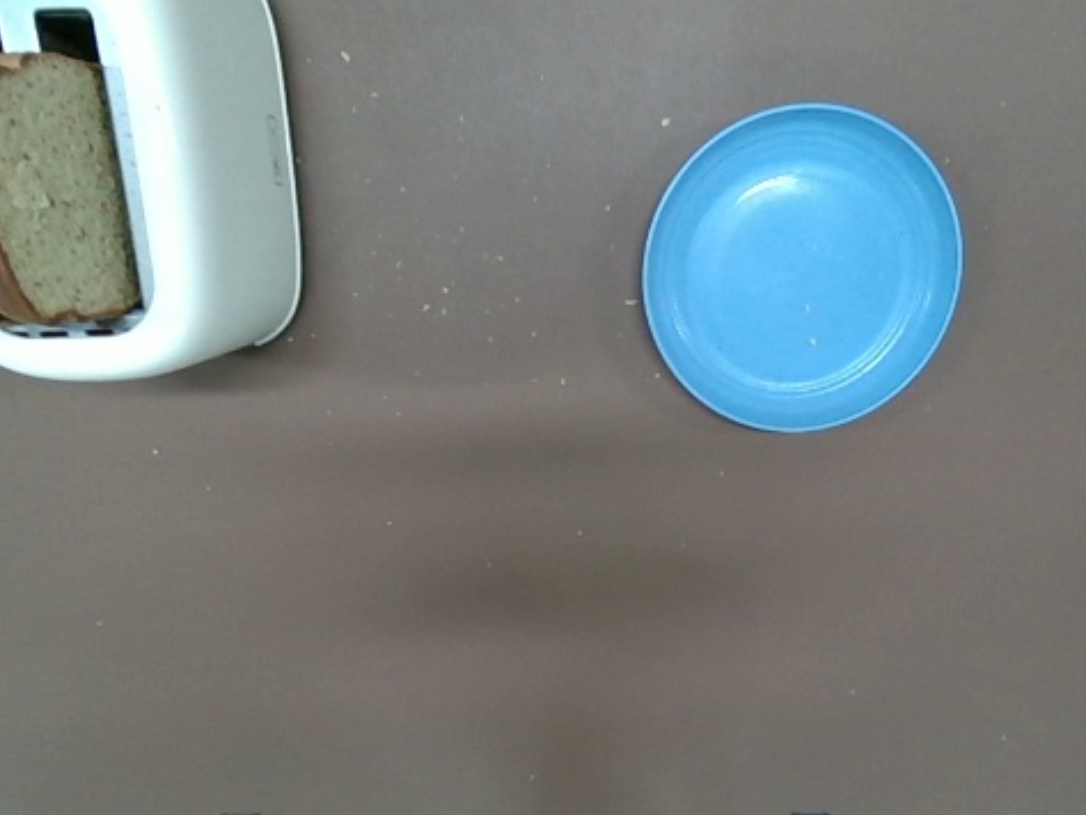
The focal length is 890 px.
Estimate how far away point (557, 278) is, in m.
0.57
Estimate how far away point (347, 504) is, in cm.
61.8
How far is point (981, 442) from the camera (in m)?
0.61
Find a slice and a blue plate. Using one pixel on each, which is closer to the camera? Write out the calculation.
Slice: at (26, 168), depth ~ 35.7 cm
Blue plate: at (800, 282), depth ~ 56.7 cm
Compare the depths: 35.7 < 56.7
Closer: slice
